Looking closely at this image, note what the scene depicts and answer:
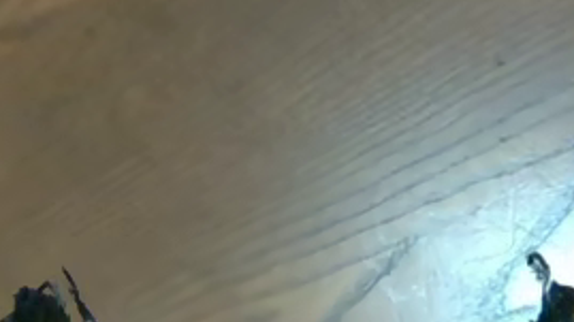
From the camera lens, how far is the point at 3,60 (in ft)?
1.138

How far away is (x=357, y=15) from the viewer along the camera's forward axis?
293 millimetres

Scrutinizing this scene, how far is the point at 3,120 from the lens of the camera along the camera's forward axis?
0.357 meters

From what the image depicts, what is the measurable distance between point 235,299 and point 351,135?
0.343 feet

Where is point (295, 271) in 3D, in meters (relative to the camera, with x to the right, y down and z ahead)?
(0.004, 0.052, 0.336)

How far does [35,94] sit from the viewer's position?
34.7cm

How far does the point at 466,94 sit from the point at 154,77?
0.143 m

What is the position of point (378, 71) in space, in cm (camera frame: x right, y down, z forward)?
(3.9, -3.9, 29.7)

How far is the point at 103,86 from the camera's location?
336mm

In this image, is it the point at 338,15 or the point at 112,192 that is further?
the point at 112,192

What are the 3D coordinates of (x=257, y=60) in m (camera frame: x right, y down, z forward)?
(-0.014, -0.046, 0.311)

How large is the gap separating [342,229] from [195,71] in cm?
10.0

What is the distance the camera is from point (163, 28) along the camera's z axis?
31.9cm

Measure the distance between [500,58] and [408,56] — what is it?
0.038 metres

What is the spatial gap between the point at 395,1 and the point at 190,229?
14.9 centimetres

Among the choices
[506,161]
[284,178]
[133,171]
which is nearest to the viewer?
[506,161]

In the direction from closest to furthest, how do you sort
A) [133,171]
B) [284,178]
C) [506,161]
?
[506,161] → [284,178] → [133,171]

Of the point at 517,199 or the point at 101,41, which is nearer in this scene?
the point at 517,199

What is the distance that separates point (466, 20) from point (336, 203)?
10.1 centimetres

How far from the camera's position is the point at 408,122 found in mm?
300

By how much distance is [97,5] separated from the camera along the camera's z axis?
324mm

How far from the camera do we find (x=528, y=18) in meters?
0.275

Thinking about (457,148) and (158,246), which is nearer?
(457,148)
